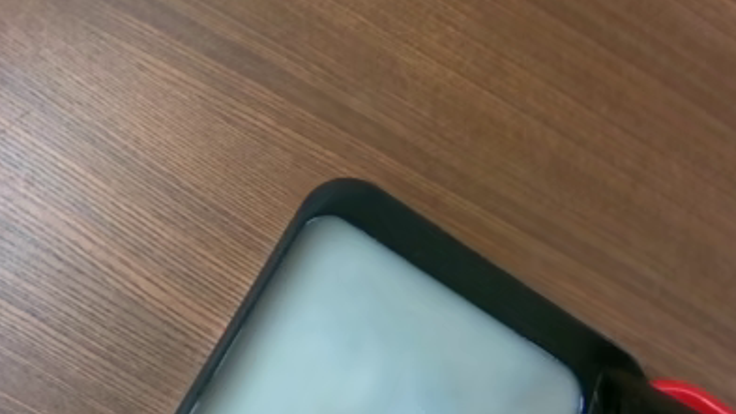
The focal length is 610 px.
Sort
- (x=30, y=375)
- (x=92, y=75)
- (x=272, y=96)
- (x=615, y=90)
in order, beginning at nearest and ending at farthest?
(x=30, y=375)
(x=92, y=75)
(x=272, y=96)
(x=615, y=90)

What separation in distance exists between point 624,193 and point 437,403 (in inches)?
6.72

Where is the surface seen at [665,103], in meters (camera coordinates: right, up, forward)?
(0.184, 0.065, 0.403)

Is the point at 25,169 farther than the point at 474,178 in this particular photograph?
No

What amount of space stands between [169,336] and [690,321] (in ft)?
0.937

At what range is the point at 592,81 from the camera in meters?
0.389

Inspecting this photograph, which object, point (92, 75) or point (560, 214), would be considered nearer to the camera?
point (92, 75)

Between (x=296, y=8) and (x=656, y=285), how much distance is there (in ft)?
0.838

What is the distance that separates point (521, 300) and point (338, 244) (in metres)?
0.091

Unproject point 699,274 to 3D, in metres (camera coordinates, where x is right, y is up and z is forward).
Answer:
(0.189, -0.039, 0.377)

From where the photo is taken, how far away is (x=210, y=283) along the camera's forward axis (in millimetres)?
284

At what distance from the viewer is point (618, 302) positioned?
0.354 metres

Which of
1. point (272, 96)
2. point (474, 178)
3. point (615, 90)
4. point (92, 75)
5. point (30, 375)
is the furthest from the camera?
point (615, 90)

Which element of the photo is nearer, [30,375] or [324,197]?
[30,375]

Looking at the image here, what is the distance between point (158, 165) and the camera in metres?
0.289

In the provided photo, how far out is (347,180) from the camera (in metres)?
0.307

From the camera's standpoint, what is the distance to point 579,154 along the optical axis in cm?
37.2

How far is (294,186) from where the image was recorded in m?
0.310

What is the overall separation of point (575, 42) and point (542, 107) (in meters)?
0.055

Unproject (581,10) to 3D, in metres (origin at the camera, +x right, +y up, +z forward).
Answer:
(0.134, 0.125, 0.402)

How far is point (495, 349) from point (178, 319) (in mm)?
158

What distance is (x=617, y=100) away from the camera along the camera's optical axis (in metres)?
0.392

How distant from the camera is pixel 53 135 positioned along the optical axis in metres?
0.276
